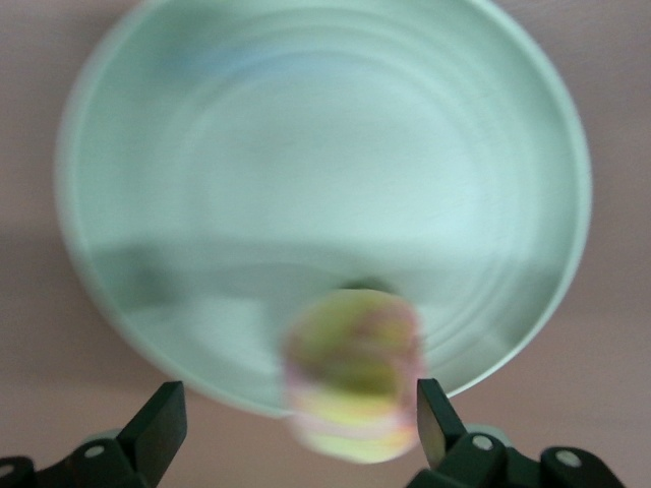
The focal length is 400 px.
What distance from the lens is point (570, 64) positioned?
0.151 meters

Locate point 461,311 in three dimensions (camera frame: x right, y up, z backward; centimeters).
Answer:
(6.7, -3.3, -19.8)

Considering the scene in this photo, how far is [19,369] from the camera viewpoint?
0.258m

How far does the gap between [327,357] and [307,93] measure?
0.347 ft

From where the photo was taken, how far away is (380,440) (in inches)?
5.87

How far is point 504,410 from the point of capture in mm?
246

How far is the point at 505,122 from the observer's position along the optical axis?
0.151 metres

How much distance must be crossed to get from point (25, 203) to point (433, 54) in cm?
20.5

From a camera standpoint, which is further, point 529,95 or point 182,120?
point 182,120

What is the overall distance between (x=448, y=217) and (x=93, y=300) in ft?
0.657

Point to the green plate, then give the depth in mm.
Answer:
(305, 153), 170 mm

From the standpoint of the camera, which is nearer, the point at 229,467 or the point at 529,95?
the point at 529,95

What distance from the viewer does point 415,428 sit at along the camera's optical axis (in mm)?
153

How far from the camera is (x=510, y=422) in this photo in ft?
0.825

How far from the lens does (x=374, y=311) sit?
0.167 metres

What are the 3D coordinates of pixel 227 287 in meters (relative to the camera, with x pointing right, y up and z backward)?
(-0.052, -0.022, -0.205)

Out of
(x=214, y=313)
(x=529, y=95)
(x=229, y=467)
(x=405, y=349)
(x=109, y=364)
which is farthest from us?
(x=229, y=467)

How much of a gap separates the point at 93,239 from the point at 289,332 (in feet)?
0.355
